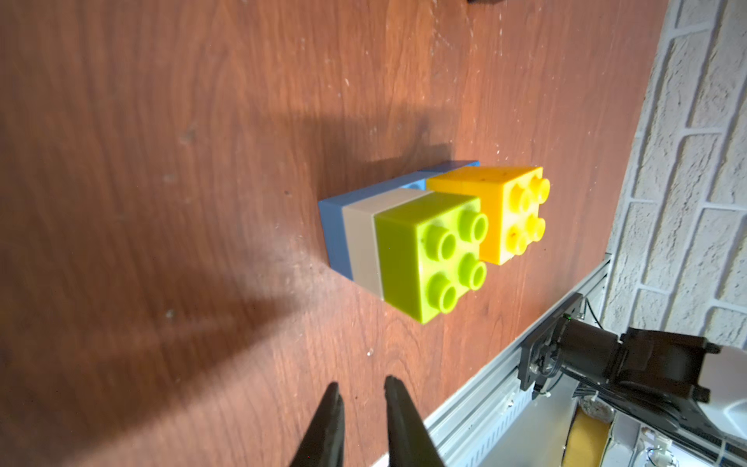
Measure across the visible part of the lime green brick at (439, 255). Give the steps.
Physical size ≈ 3.7 cm
Endpoints: (380, 263), (479, 251)
Apparent size = √((479 − 380)² + (263 − 251)²) = 100 px
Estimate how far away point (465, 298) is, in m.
0.206
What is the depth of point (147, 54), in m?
0.072
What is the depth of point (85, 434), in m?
0.081
